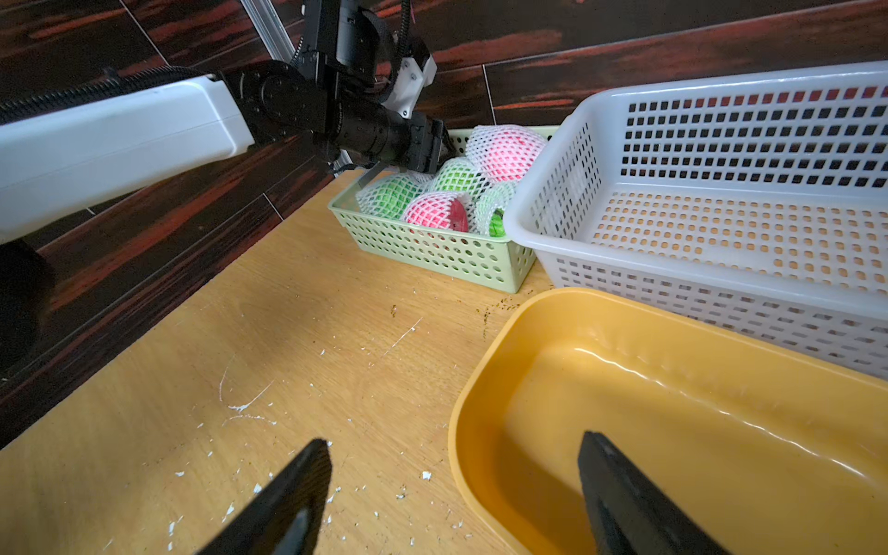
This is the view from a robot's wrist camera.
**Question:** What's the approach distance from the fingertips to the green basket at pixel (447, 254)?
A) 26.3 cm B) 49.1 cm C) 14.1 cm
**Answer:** A)

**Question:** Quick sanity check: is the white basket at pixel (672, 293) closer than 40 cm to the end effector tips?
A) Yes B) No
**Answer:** A)

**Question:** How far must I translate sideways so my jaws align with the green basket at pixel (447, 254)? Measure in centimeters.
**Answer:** Left 0.5 cm

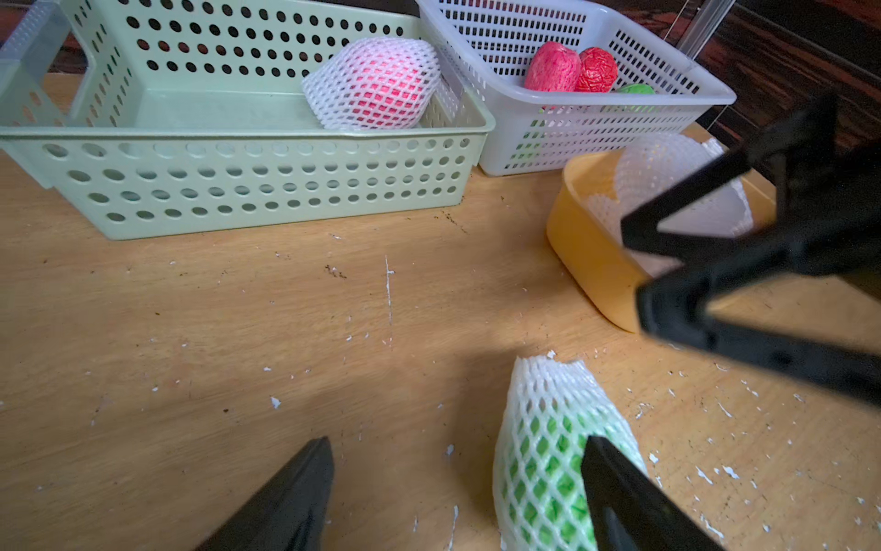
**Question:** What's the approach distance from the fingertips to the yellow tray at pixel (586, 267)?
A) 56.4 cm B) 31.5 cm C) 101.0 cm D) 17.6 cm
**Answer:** D)

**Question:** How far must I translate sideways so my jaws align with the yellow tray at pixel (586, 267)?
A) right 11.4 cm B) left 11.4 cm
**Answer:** A)

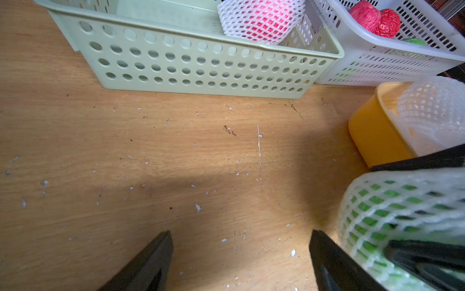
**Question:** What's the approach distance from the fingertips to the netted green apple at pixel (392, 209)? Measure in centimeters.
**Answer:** 1.6 cm

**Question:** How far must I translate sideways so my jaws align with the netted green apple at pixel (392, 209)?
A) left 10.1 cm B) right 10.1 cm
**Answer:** B)

